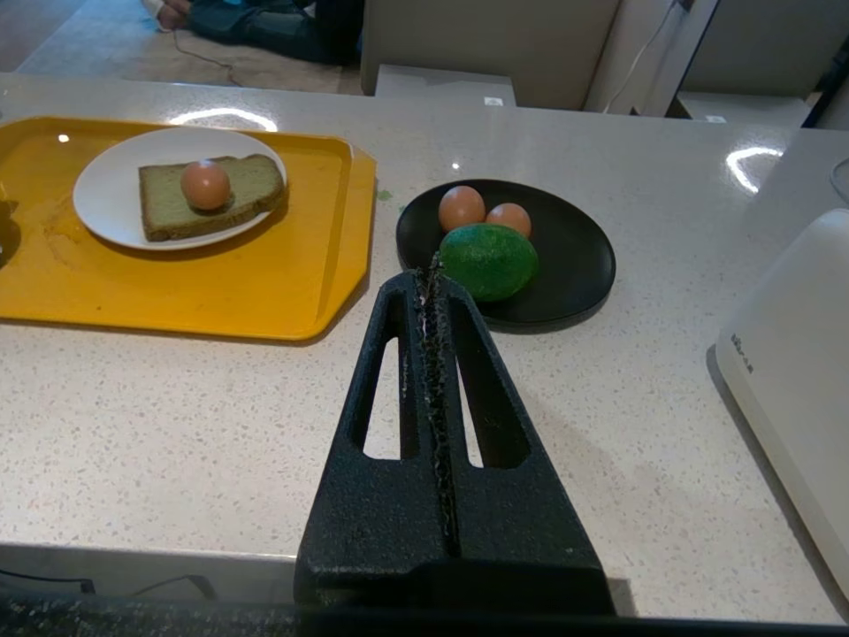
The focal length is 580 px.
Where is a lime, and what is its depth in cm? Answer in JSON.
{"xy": [489, 260], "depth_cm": 45.4}
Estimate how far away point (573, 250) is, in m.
0.539
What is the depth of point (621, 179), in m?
0.647
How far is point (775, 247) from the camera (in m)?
0.581
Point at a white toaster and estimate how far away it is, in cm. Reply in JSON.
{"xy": [842, 380], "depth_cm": 33.6}
